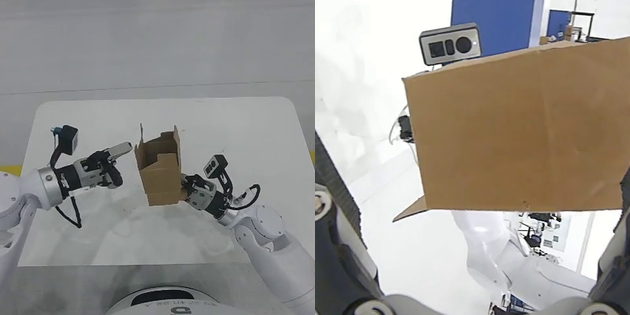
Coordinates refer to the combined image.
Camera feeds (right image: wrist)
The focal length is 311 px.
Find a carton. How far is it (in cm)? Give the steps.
Location: (526, 129)
Endpoints: (541, 47), (562, 211)
Span in pixels = √((562 − 541)² + (211 − 47)²) = 165 px
Real span ≈ 8.1 cm
Depth = focal length × real span ÷ span in pixels = 311 × 8.1 ÷ 165 = 15.3 cm
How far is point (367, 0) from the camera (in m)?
0.448
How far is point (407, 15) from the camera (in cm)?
55.1
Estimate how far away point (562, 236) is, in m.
7.128
